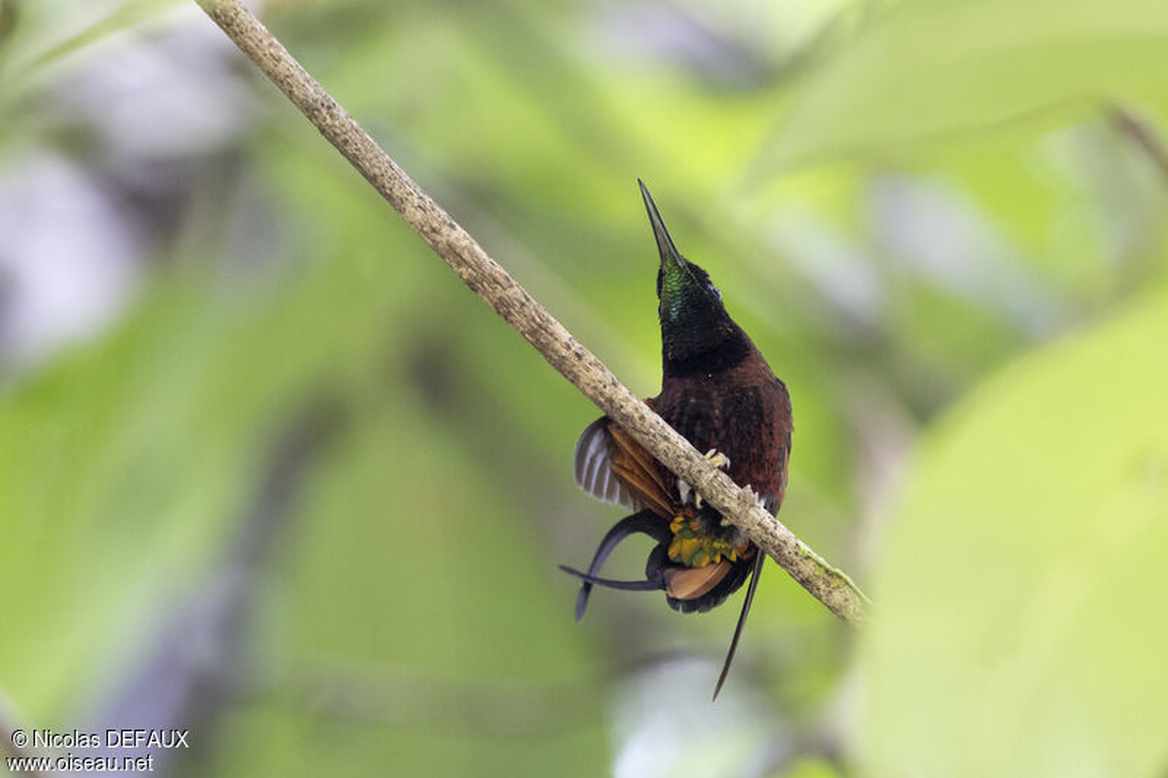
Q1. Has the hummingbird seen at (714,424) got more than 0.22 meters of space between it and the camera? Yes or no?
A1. Yes.

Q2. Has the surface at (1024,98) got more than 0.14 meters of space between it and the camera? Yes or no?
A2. Yes.

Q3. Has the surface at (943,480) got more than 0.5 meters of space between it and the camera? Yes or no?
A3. No.

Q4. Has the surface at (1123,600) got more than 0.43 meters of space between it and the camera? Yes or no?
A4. No.

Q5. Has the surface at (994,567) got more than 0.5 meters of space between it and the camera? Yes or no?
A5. No.

